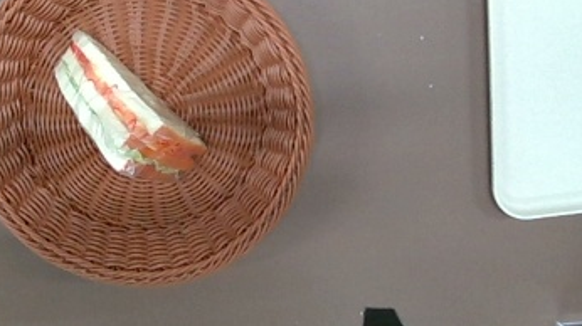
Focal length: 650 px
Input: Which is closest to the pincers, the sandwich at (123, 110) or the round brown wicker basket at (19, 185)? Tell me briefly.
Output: The sandwich.
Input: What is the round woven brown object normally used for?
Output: Holding or carrying things
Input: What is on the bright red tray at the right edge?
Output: The tray is white, not red, and its visible part is empty
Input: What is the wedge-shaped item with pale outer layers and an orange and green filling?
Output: A sandwich
